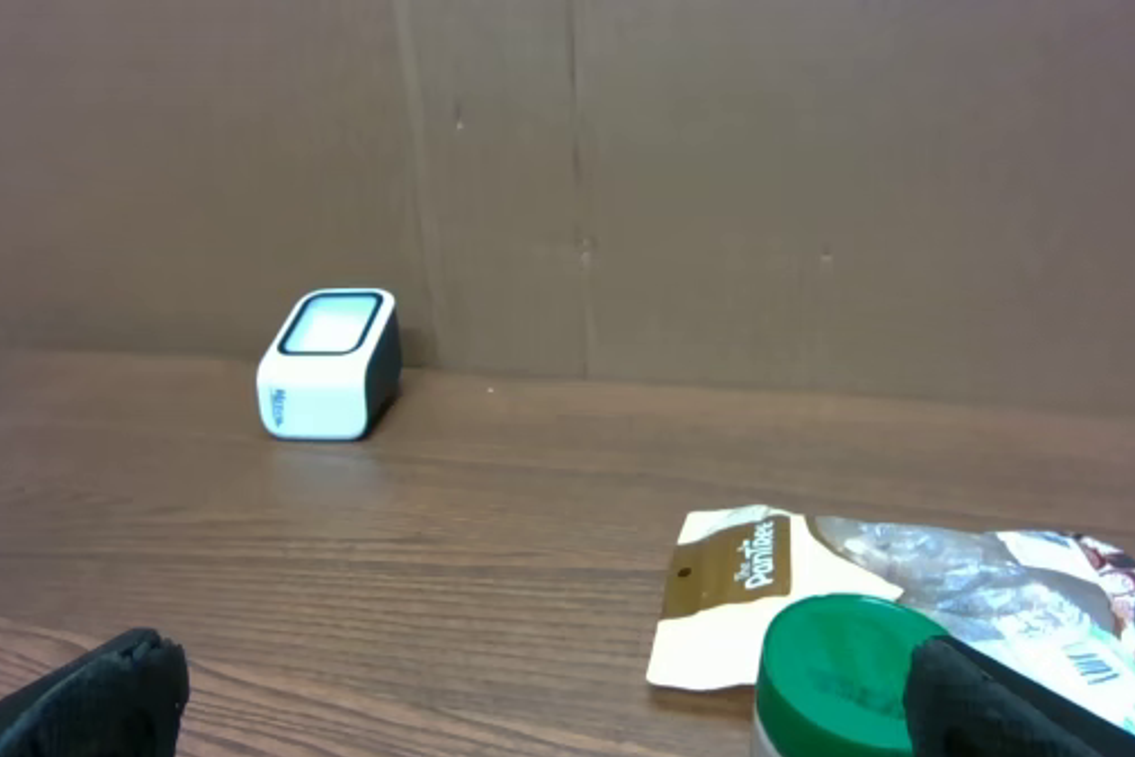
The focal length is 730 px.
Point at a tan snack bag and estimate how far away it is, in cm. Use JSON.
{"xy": [753, 564], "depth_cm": 35.1}
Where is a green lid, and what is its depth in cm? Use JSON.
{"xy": [843, 638], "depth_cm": 23.6}
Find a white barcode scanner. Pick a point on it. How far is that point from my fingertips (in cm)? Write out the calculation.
Where the fingertips would meet: at (557, 670), depth ≈ 9.5 cm
White barcode scanner: at (327, 379), depth ≈ 55.1 cm
Forward = object depth − fingertip depth = 55.1 − 9.5 = 45.6 cm
Right of the fingertips ≈ -17.4 cm
Down from the fingertips ≈ -5.2 cm
Straight-line distance = √(forward² + right² + down²) = √(45.6² + (-17.4)² + (-5.2)²) = 49.1 cm
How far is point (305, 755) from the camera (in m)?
0.306
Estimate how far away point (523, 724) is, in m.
0.314
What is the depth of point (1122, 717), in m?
0.239
